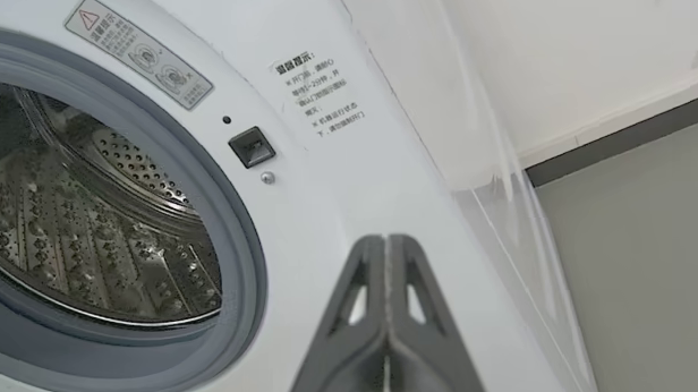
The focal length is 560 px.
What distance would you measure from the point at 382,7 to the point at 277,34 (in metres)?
0.104

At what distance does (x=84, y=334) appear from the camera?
1.872 ft

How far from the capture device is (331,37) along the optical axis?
0.946ft

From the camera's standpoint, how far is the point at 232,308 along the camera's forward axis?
0.426 m

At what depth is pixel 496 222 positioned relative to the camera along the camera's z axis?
0.438m

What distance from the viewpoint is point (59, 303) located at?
58.7 cm

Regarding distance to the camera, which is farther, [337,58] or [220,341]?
[220,341]

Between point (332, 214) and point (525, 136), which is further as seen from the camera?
point (525, 136)

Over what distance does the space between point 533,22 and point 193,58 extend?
675 millimetres

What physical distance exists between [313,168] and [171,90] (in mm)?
96

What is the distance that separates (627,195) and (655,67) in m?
0.205

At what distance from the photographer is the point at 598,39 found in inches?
33.50

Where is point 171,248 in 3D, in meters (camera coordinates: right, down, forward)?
(-0.259, 0.077, 0.828)

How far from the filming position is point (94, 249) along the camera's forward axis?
0.772 metres

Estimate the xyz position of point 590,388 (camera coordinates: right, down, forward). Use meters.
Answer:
(0.249, 0.198, 0.556)

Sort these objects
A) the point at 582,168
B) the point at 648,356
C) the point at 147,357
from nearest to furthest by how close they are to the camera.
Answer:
1. the point at 147,357
2. the point at 648,356
3. the point at 582,168

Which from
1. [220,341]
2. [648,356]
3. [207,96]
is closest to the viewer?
[207,96]

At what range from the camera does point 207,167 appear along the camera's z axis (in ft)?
1.204

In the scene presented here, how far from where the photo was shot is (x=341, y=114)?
12.24 inches

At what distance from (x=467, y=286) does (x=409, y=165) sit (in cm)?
9.9

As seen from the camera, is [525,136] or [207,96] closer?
[207,96]

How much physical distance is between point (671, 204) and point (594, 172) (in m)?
0.175

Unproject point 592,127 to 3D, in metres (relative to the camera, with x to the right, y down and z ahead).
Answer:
(0.403, -0.115, 0.916)
